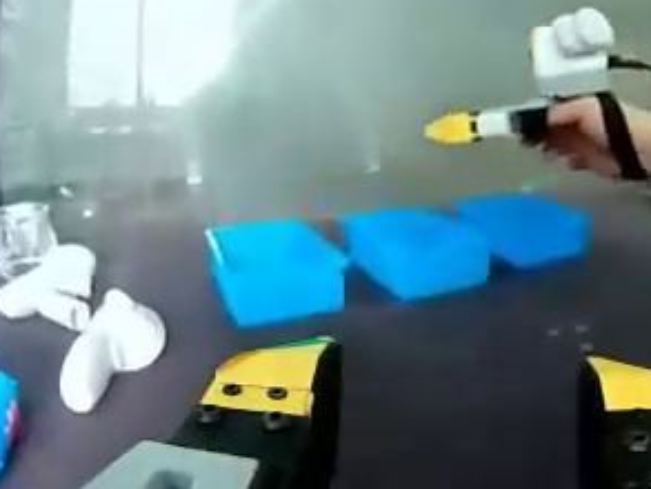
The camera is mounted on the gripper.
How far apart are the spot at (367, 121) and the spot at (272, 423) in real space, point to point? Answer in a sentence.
I'd say 723 mm.
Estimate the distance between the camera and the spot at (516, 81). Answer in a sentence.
Its depth is about 808 mm.
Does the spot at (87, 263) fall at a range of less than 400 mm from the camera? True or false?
false
